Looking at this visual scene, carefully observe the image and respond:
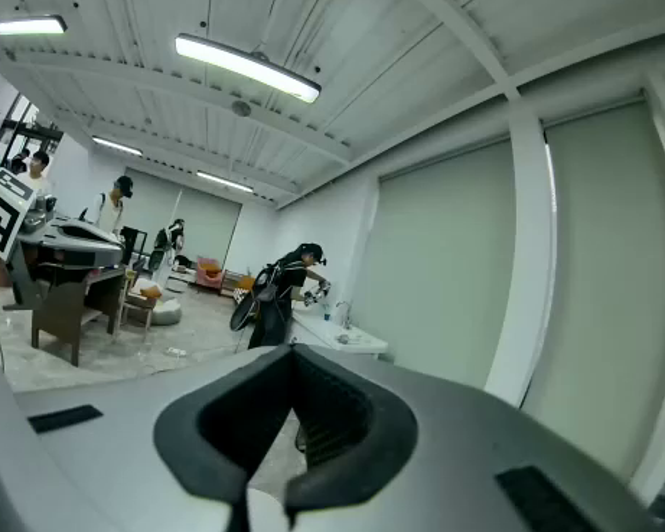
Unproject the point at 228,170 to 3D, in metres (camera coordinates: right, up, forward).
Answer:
(-2.002, 1.843, 3.673)

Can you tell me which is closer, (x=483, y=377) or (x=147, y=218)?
(x=483, y=377)

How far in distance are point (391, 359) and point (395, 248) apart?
1.04m

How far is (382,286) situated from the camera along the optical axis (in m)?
2.22

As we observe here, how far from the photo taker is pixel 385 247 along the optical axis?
2.31 m

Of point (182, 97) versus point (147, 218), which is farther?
point (147, 218)

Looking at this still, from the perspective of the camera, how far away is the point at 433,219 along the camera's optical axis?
188.0 centimetres

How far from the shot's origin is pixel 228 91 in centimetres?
177.0

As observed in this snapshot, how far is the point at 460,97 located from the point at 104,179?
682.1cm

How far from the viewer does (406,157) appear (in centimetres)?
209.6

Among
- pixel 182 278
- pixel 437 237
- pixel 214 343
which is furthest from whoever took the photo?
pixel 182 278

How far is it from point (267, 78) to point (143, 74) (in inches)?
65.65

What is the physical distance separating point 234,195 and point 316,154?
2.70m

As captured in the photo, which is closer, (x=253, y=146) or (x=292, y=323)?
(x=292, y=323)

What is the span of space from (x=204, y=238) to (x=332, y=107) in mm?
4350

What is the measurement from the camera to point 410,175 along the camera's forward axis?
2.22 metres

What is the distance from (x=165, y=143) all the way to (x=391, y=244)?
14.148ft

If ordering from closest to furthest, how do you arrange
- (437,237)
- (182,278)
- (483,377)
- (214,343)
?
(483,377)
(437,237)
(214,343)
(182,278)

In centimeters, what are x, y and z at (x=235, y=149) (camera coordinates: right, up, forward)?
(-164.8, 202.2, 320.2)

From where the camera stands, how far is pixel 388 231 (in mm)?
2340

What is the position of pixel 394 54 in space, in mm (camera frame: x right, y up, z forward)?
(532, 1548, 1188)

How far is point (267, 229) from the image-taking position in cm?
503.8

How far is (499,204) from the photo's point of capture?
4.564ft
